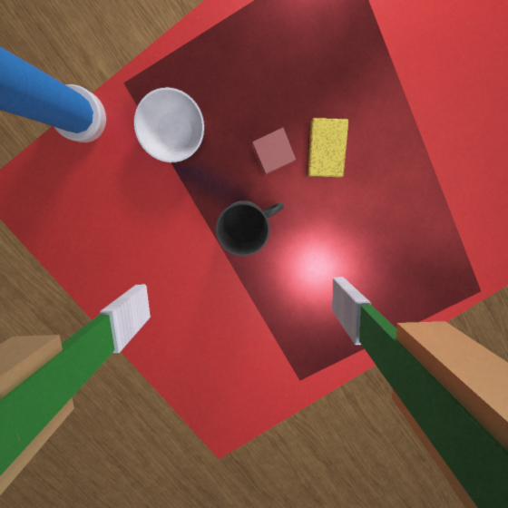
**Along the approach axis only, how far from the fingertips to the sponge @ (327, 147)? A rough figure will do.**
roughly 38cm

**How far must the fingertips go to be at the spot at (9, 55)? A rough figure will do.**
roughly 39cm

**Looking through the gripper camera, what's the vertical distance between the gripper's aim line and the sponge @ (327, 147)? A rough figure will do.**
14cm up

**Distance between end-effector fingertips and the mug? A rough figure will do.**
roughly 40cm

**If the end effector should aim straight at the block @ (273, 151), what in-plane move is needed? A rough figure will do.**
4cm right and 12cm up

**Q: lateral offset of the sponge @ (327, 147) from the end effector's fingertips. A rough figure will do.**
14cm right

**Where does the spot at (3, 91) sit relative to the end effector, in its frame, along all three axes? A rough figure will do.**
26cm left, 16cm up and 18cm forward

